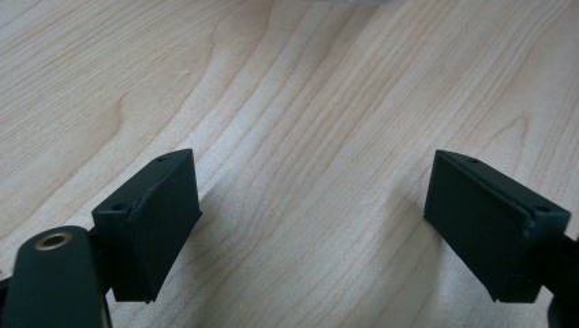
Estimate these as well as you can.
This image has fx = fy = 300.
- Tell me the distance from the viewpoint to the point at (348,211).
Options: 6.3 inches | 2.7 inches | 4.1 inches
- 4.1 inches
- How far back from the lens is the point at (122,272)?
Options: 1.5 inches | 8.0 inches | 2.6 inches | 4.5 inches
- 2.6 inches
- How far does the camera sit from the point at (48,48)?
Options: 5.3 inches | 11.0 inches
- 5.3 inches
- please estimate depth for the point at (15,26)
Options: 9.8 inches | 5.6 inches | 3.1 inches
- 5.6 inches
